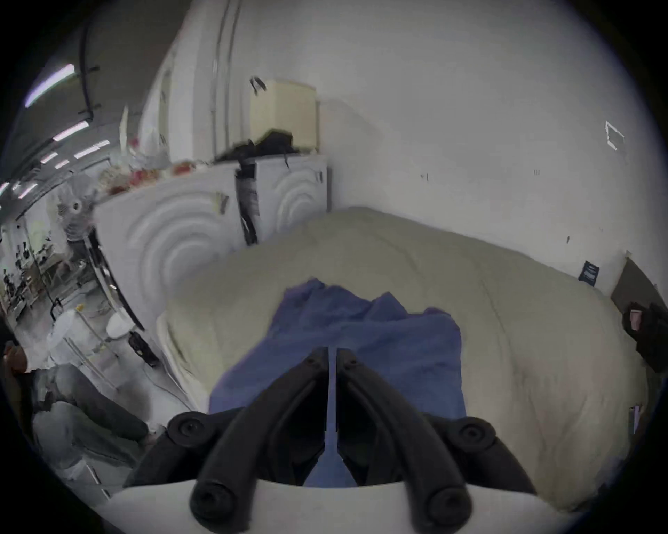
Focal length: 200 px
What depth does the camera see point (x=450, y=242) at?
Approx. 797 mm.
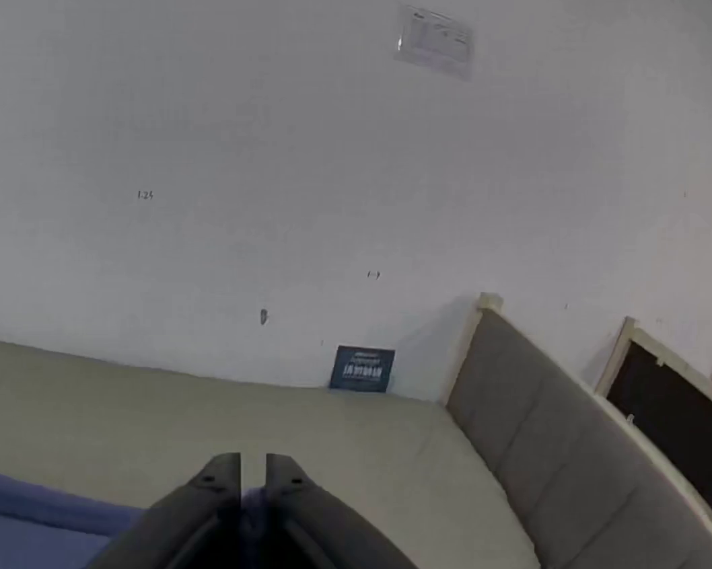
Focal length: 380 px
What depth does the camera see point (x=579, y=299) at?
Approx. 1265 mm.
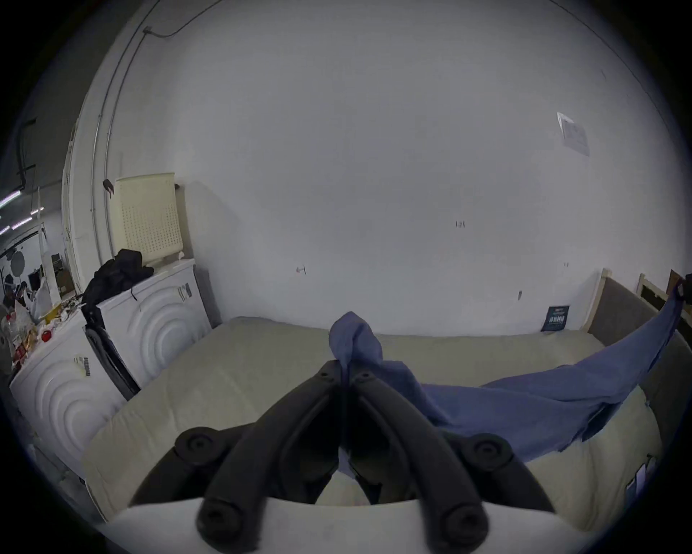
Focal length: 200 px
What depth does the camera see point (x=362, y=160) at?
Approx. 658 mm.
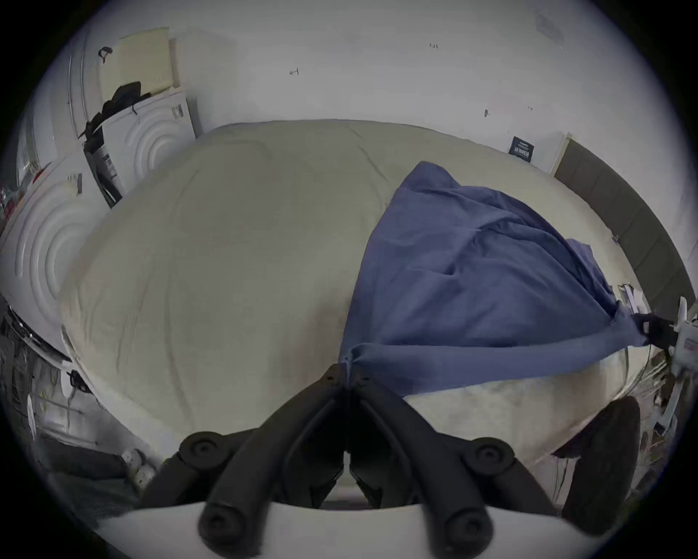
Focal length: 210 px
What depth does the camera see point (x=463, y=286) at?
Approx. 200 mm.
